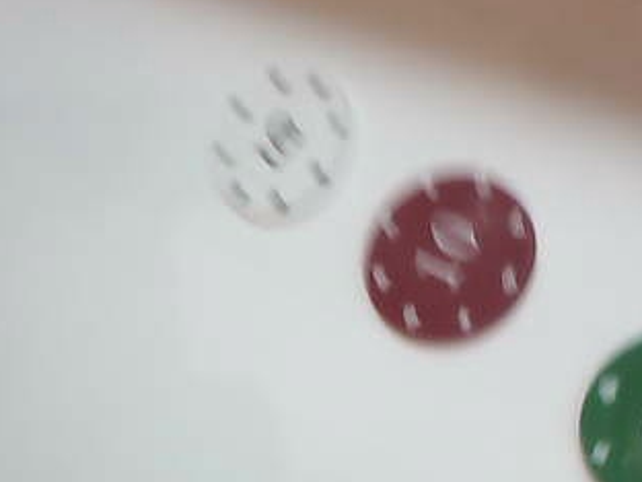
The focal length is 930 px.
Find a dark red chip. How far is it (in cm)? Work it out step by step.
Pixel: (449, 266)
Endpoints: (377, 307), (523, 210)
Size in pixels = √((523 − 377)² + (307 − 210)²) = 175 px
Actual size ≈ 3.8 cm
Distance from the camera = focal length × actual size ÷ size in pixels = 930 × 3.8 ÷ 175 = 20.2 cm
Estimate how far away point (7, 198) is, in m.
0.28
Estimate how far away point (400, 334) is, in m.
0.21
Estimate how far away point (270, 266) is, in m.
0.23
